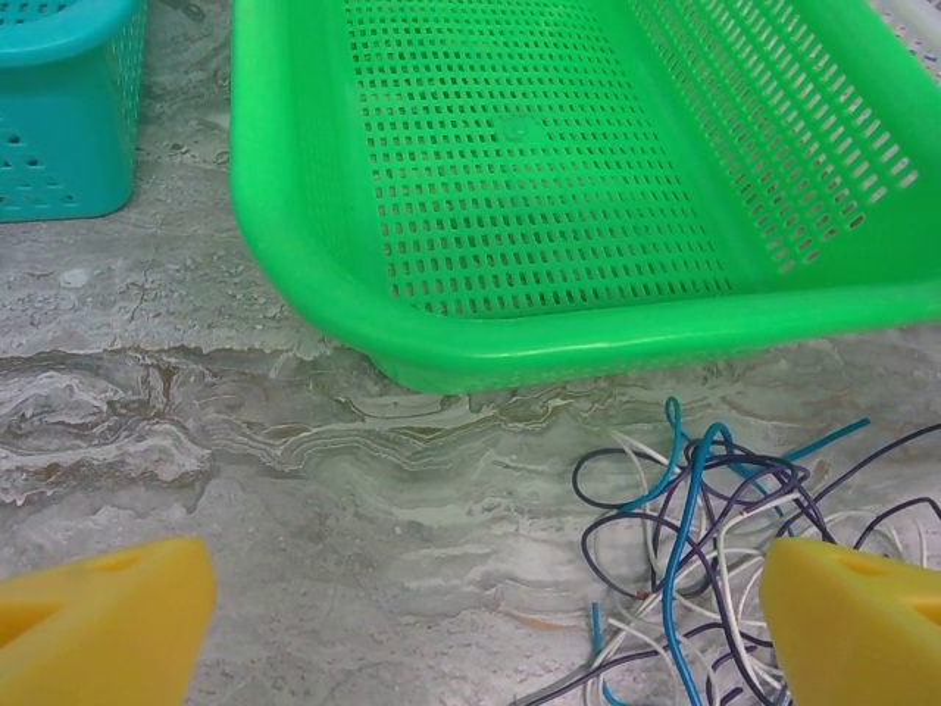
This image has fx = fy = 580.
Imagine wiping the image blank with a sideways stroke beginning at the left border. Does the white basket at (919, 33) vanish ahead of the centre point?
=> No.
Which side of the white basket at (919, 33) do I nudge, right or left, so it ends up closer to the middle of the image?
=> Right.
